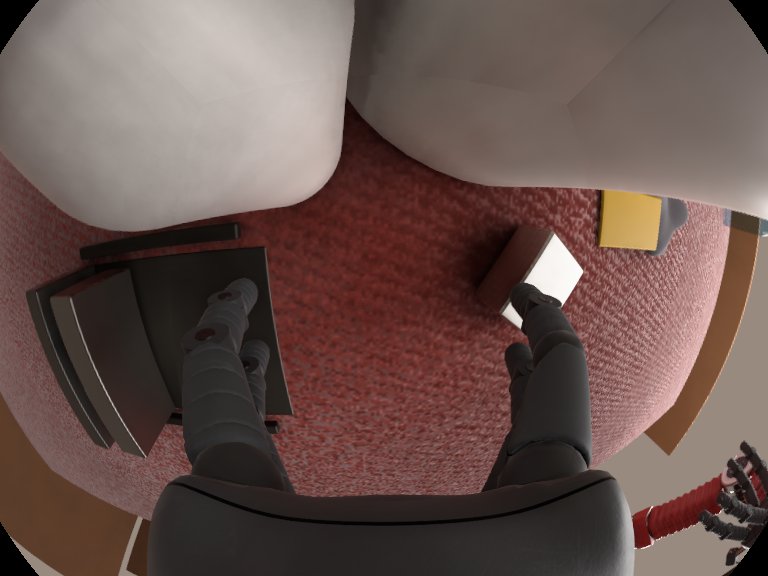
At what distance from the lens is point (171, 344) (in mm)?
151

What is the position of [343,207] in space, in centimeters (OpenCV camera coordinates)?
(-2.3, -4.5, 14.6)

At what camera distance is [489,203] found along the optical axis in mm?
158

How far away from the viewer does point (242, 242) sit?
14.1 centimetres

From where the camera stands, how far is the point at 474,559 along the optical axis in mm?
18

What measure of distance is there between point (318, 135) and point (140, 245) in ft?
0.522

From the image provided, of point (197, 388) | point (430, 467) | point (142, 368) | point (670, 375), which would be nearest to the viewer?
point (197, 388)

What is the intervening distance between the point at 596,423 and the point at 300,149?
0.488 m

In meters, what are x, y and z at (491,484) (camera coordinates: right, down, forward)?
(0.034, 0.062, 0.065)

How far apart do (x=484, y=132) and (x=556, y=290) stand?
0.395ft

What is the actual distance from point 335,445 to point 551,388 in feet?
0.666

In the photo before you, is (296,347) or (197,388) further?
(296,347)

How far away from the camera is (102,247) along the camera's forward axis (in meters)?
0.113

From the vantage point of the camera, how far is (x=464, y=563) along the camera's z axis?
17mm

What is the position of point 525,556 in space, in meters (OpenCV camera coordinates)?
(0.016, 0.031, 0.017)

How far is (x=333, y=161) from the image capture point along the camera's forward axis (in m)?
0.102

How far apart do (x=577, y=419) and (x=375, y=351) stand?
145 millimetres

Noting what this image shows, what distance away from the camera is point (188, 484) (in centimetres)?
2.5

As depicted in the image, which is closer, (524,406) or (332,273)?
(524,406)

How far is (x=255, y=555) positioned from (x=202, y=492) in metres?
0.013

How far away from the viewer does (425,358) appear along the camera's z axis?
0.186 meters

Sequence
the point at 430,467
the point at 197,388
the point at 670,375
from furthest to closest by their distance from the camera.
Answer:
the point at 670,375
the point at 430,467
the point at 197,388
